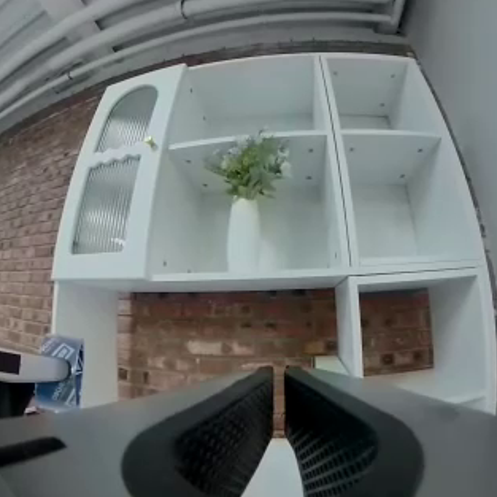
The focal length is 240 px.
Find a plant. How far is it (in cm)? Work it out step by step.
Location: (253, 164)
Endpoints: (227, 187), (279, 141)
Apparent size = sqrt((279 - 227)^2 + (187 - 141)^2) = 69 px
Actual size: about 16.0 cm
Distance = focal length * actual size / apparent size = 240 * 16.0 / 69 = 55.7 cm
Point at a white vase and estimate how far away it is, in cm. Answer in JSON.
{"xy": [242, 229], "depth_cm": 53.3}
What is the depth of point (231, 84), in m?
0.690
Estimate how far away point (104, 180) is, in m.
0.533
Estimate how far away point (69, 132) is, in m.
1.083
